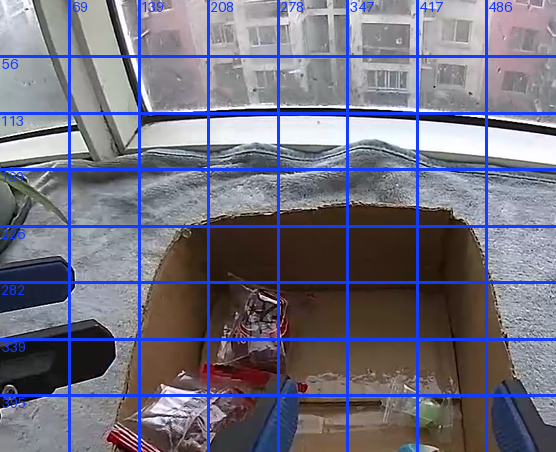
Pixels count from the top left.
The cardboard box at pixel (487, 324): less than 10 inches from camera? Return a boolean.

True

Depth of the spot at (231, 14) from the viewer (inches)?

14.2 inches.

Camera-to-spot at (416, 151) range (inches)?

14.0 inches.

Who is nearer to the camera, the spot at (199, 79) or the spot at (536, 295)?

The spot at (536, 295).

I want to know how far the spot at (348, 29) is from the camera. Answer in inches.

13.4 inches.

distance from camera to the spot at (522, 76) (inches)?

12.4 inches.

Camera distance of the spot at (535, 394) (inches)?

7.9 inches.

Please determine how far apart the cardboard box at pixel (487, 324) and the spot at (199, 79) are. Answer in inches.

13.9 inches.

